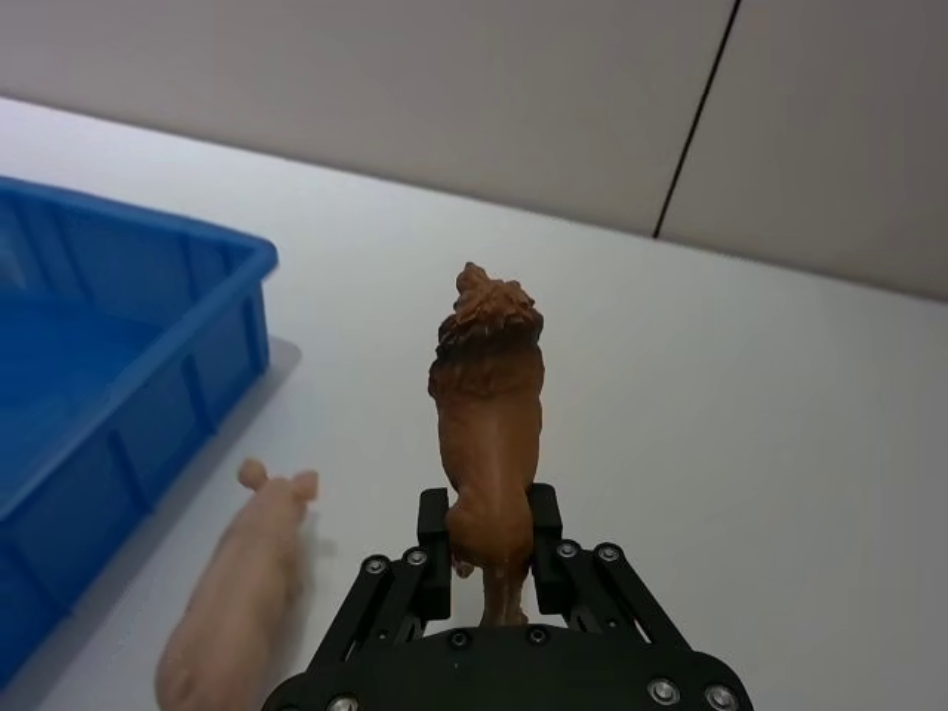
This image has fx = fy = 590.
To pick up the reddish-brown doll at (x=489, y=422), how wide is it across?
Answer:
About 2.8 centimetres.
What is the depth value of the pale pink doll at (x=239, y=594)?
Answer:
About 18.0 centimetres.
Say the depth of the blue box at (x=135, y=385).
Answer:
About 21.2 centimetres.
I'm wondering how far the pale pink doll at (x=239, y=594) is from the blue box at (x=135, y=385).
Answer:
About 8.7 centimetres.
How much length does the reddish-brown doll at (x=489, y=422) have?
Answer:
About 8.0 centimetres.
